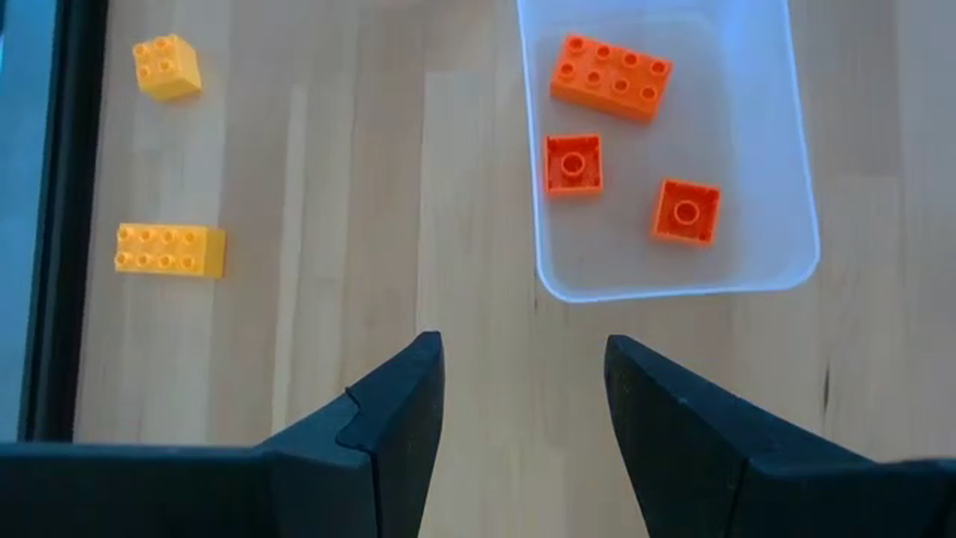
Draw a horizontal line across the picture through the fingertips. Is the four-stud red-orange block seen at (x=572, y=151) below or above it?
Above.
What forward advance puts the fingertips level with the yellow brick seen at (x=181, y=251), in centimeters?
20.0
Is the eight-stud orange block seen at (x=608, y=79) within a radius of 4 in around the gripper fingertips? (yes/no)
No.
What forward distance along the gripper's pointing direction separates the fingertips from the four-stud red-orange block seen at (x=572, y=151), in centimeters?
20.1
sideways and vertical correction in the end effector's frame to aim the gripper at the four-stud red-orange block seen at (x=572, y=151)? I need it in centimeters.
right: 4.3, up: 2.6
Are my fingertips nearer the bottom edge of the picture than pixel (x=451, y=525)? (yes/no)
No.
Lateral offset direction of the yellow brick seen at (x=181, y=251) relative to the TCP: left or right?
left
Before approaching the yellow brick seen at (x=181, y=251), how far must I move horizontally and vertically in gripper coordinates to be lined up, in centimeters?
left: 20.5, down: 3.7
